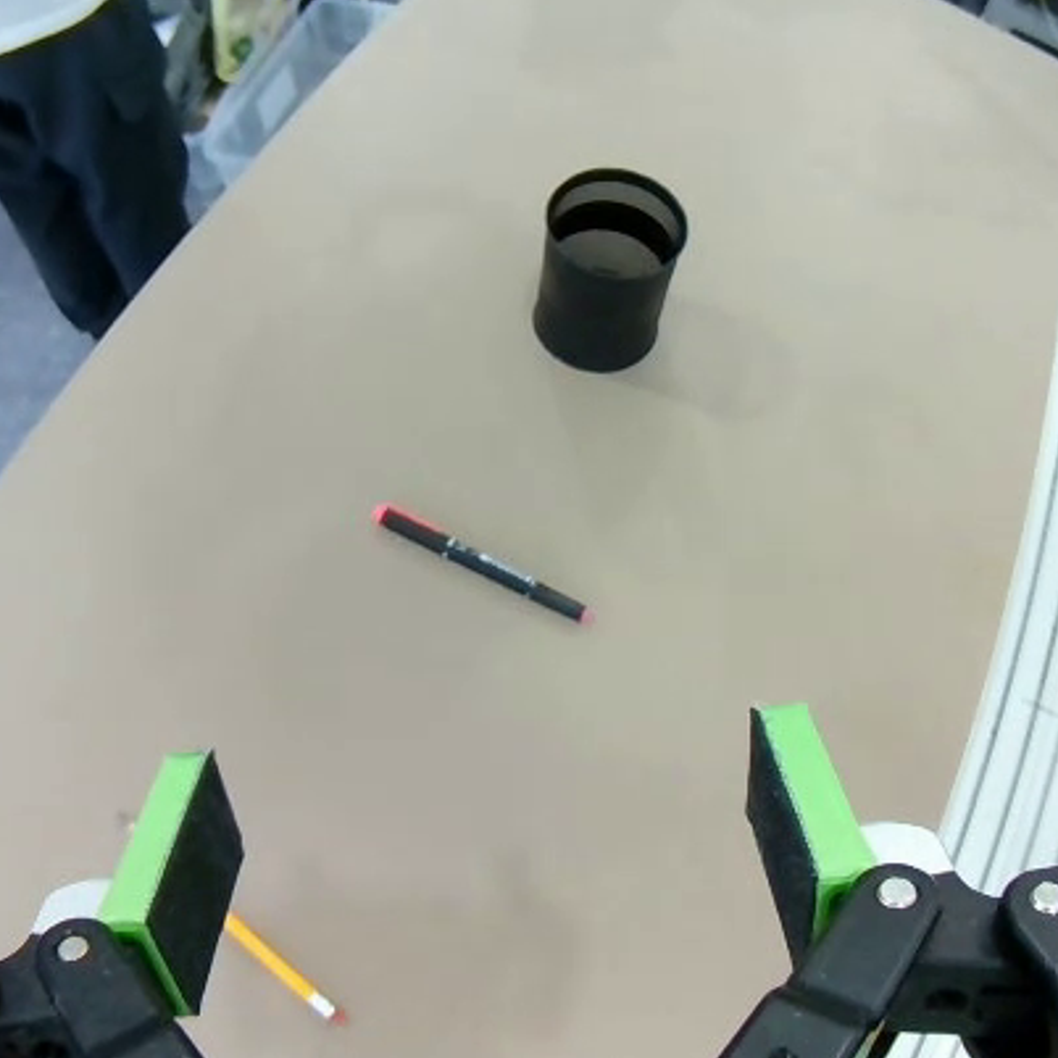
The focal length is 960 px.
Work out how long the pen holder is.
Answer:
The real-world length of the pen holder comes to approximately 12.3 cm.
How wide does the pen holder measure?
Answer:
The real width of the pen holder is roughly 7.4 cm.
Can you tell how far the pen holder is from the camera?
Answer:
The distance from the camera to the pen holder is 56.5 cm.
